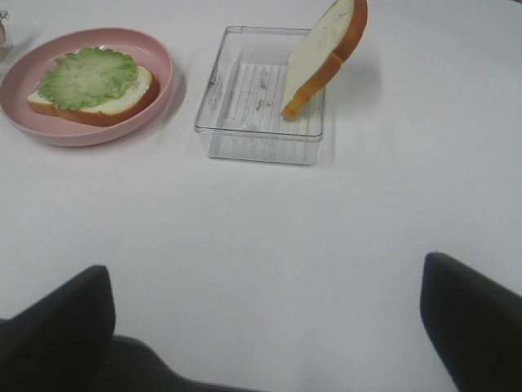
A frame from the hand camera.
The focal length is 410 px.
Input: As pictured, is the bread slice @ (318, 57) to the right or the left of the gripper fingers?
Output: right
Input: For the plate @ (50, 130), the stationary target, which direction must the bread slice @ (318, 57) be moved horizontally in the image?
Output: left
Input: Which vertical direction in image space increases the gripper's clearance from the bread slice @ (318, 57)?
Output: down
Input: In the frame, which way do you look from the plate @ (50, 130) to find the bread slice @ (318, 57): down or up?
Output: up
